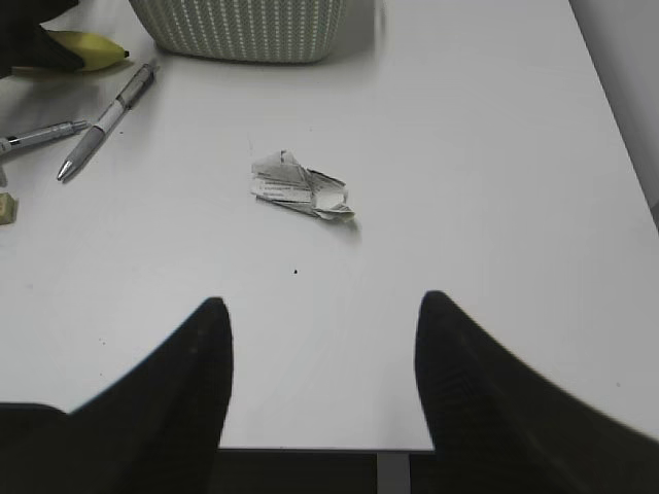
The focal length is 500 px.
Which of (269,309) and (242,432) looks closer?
(242,432)

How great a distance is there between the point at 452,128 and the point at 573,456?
40.2cm

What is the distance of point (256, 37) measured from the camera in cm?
44.0

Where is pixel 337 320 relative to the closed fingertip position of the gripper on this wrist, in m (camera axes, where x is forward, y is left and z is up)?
(0.222, -0.005, -0.038)

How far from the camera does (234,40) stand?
445 millimetres

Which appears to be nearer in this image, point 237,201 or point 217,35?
point 237,201

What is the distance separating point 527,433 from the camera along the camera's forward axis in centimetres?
6.7

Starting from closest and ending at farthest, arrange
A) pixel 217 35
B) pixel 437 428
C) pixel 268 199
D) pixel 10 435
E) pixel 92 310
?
1. pixel 437 428
2. pixel 10 435
3. pixel 92 310
4. pixel 268 199
5. pixel 217 35

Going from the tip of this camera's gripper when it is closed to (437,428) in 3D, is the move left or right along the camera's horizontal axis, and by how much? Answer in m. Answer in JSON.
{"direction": "right", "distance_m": 0.023}

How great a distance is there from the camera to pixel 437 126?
1.444 feet

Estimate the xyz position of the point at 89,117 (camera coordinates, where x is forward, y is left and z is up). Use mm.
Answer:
(432, 206, 93)

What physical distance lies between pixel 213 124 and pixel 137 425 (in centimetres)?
38.9

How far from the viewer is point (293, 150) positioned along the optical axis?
1.380 feet

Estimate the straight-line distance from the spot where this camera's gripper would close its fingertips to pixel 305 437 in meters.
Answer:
0.211

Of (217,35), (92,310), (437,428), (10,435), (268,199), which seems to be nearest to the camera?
(437,428)

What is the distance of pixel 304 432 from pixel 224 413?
210 millimetres

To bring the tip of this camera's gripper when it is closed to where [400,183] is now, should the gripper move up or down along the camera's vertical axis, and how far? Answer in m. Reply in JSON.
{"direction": "up", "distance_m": 0.061}

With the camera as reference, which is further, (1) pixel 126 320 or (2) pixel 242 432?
(1) pixel 126 320

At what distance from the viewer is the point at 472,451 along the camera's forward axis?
8.5cm

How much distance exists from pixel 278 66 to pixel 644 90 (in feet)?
1.079

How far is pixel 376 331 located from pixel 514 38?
1.118 feet

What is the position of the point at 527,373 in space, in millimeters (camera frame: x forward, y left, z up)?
(85, -33, -24)

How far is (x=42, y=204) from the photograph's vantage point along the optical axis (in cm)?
38.5

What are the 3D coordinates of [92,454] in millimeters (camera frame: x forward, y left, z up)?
(63, 29, -28)

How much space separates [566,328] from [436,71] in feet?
0.851

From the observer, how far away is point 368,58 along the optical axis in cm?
48.4

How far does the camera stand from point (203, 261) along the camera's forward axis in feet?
1.192
